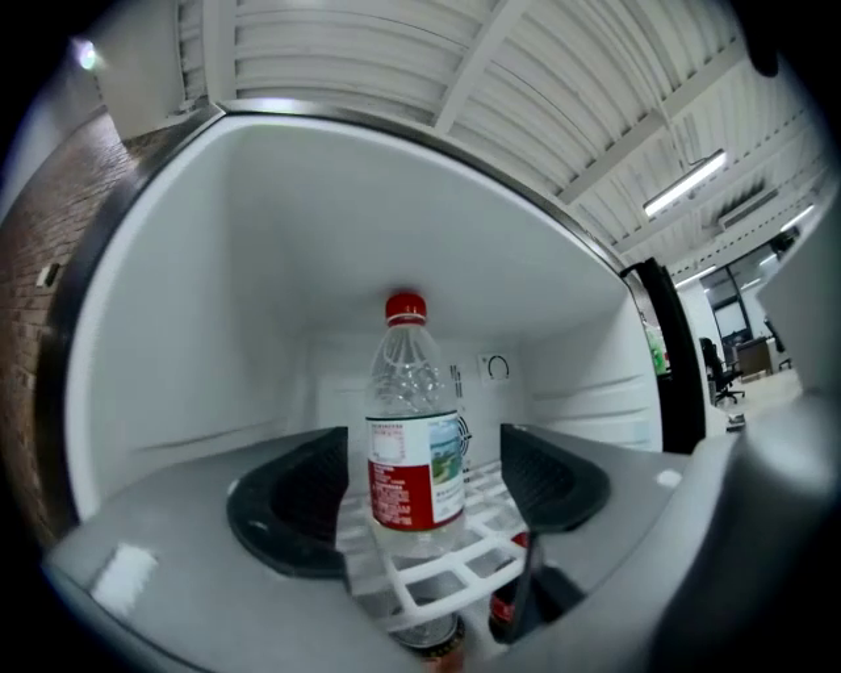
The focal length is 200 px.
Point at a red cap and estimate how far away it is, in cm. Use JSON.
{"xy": [408, 305], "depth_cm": 13.4}
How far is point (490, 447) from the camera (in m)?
0.254
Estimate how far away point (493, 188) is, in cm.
6.8
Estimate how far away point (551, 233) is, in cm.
9.1
